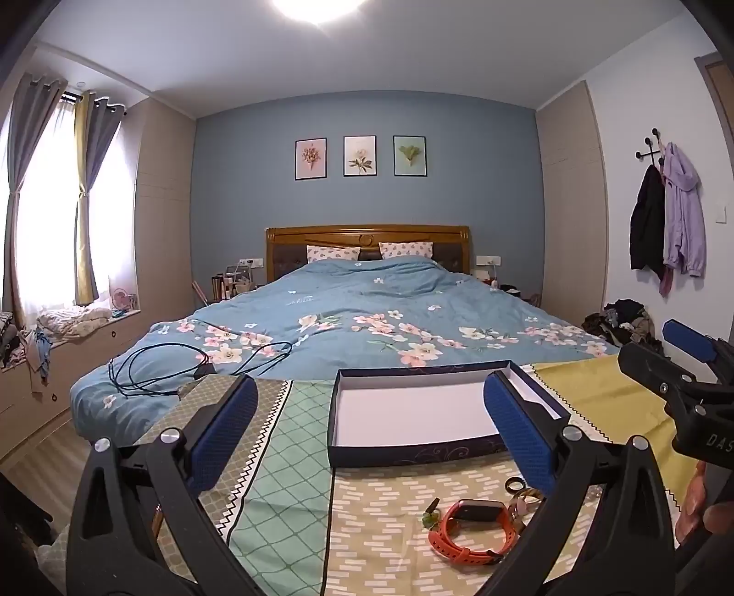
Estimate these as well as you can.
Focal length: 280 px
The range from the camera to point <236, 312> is four feet.
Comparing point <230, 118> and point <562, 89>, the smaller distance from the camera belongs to point <562, 89>.
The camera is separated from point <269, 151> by eight feet.
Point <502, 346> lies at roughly three feet from the camera.
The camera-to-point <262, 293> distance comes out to five feet.
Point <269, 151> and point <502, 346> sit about eight feet from each other.
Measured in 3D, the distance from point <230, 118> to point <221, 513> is eleven feet.
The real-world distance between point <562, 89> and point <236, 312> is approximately ten feet.
